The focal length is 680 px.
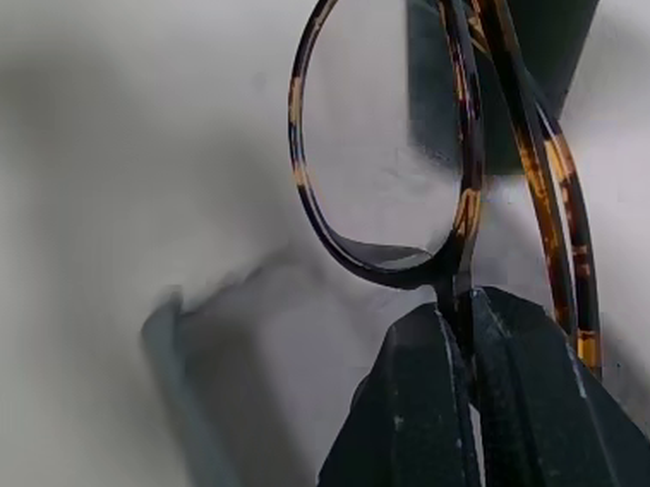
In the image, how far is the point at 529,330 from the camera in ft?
0.251

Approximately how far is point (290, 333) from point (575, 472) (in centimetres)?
16.2

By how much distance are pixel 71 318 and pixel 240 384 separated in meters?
0.062

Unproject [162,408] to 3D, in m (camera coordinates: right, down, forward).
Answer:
(-0.047, 0.048, 0.201)

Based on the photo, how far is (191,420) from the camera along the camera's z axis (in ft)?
0.648

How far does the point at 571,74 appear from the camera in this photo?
10.16 inches

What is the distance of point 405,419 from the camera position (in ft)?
0.217

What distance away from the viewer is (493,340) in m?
0.078

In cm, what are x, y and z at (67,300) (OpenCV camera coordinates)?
(-8.3, 1.9, 22.9)

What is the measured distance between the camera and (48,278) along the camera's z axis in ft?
0.774

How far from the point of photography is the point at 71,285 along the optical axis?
9.18 inches

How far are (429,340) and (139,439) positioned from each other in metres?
0.139

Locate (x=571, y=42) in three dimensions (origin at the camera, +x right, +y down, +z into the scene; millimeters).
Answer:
(89, -72, 240)

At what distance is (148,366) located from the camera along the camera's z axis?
21.1 centimetres

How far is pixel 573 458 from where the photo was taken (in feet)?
0.194
